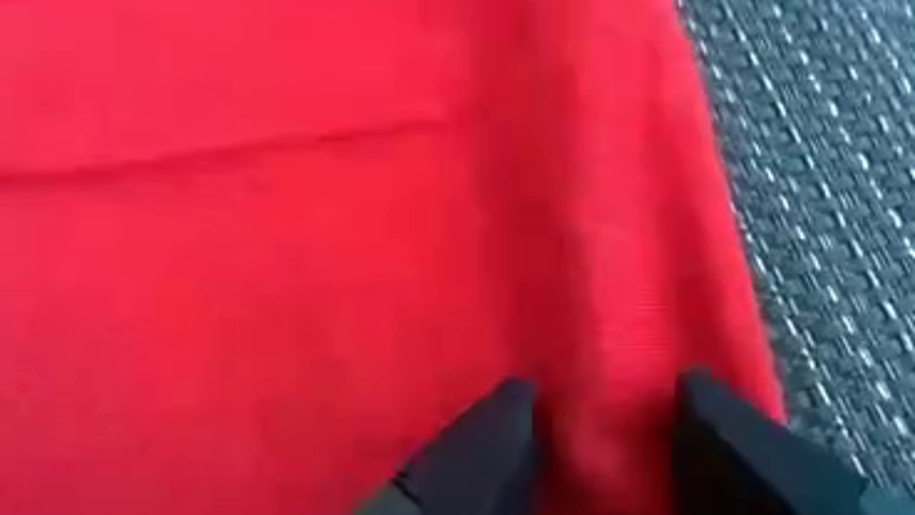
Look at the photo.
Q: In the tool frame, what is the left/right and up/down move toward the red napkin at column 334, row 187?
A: Shift 4.4 cm to the left and 2.7 cm up.
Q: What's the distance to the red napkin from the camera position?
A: That's 12.5 cm.
